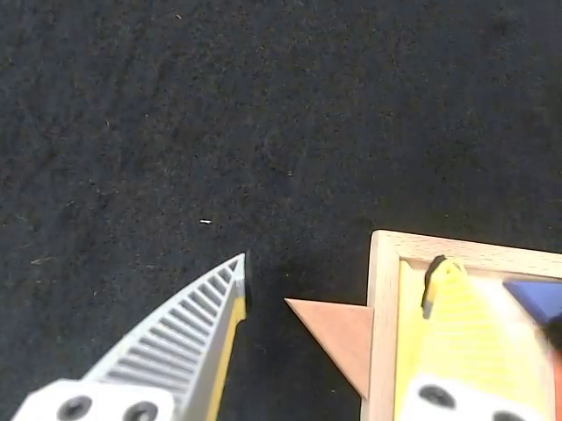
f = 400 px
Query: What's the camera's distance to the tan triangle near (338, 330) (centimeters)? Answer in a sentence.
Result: From where the picture was taken, the tan triangle near (338, 330) is about 15.5 centimeters away.
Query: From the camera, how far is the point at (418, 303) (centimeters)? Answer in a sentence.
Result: Seen from the camera, the point at (418, 303) lies at a depth of 15.8 centimeters.
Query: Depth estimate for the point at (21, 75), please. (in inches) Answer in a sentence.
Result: The range from the camera to the point at (21, 75) is 6.3 inches.
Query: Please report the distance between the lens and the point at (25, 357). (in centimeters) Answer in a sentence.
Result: In camera coordinates, the point at (25, 357) has a depth of 14.1 centimeters.
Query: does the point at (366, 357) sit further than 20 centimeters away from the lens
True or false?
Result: false
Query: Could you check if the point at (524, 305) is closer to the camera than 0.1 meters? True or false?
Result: false
